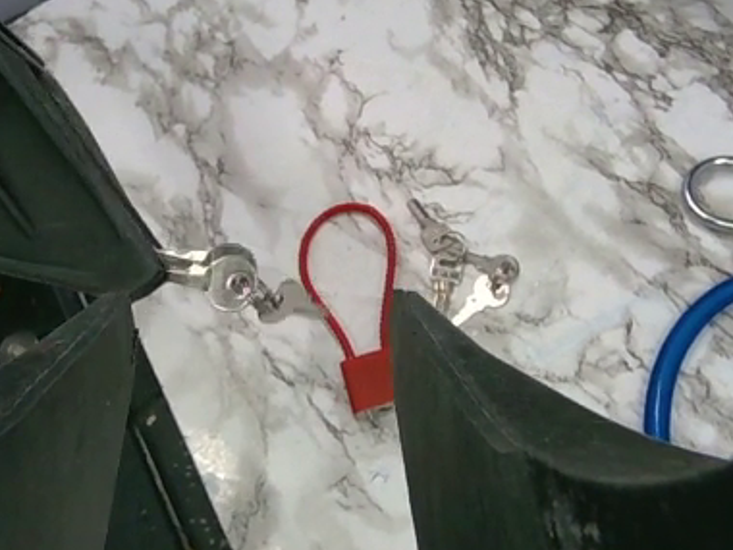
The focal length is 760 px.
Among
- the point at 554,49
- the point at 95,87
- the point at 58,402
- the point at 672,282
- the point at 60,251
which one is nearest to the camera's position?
the point at 58,402

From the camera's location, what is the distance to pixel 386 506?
0.408 metres

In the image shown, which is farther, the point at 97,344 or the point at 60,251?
the point at 60,251

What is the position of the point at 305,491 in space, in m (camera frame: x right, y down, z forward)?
(-0.034, 0.116, 0.420)

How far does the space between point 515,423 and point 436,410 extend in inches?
0.62

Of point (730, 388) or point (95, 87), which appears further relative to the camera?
point (95, 87)

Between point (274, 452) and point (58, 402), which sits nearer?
point (58, 402)

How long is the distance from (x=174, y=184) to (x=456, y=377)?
46.0 centimetres

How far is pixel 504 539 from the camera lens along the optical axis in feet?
0.233

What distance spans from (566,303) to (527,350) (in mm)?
34

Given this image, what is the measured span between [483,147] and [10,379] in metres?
0.422

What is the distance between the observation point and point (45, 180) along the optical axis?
0.196 metres

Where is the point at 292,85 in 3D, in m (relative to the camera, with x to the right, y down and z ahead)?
(-0.054, -0.138, 0.544)

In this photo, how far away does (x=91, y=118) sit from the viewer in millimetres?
574

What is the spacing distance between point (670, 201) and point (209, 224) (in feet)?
0.937

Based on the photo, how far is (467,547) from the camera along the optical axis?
85mm

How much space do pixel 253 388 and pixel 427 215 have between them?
149 millimetres

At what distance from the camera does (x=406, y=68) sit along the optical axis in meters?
0.528

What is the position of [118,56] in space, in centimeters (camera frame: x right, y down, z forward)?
(-20.5, -18.0, 59.8)

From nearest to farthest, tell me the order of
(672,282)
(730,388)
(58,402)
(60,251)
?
1. (58,402)
2. (60,251)
3. (730,388)
4. (672,282)

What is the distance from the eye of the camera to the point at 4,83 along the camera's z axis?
0.196 metres

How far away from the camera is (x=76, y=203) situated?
7.69 inches

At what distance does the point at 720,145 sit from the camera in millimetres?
455
